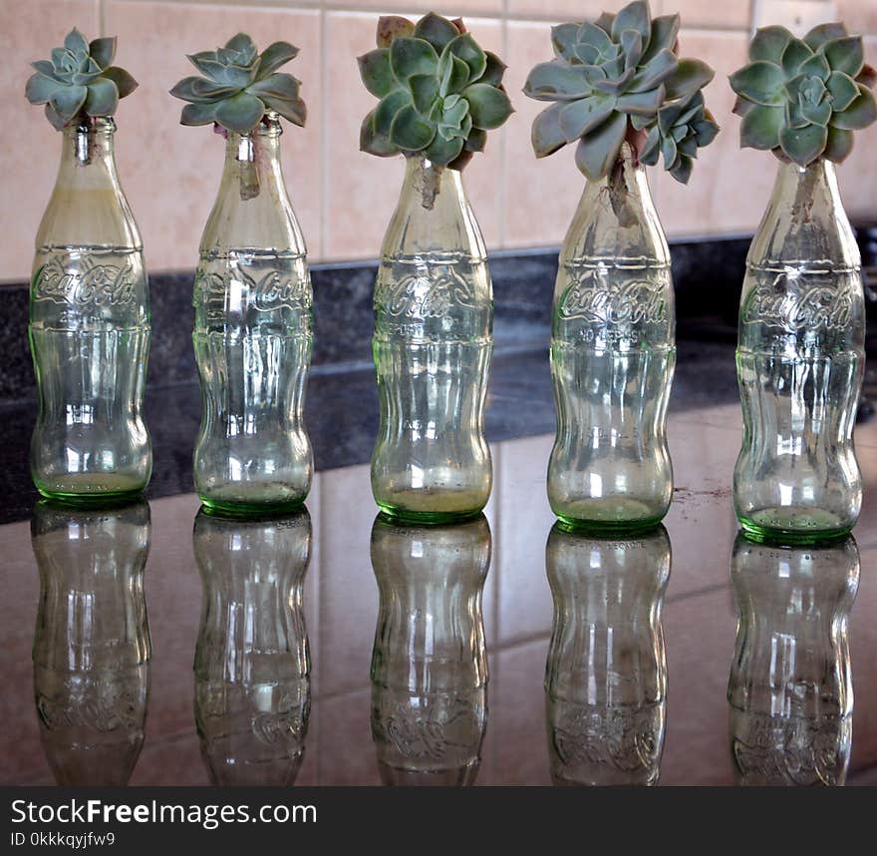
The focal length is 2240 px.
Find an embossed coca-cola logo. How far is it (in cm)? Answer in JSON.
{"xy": [800, 304], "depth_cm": 104.8}
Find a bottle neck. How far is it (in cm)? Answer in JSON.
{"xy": [618, 217], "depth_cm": 106.1}
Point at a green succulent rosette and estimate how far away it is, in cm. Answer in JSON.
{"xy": [431, 92], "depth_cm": 102.3}
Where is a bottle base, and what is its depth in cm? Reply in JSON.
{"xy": [793, 526], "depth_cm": 109.1}
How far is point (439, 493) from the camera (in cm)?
111.0
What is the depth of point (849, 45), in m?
1.00
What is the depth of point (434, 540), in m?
1.09
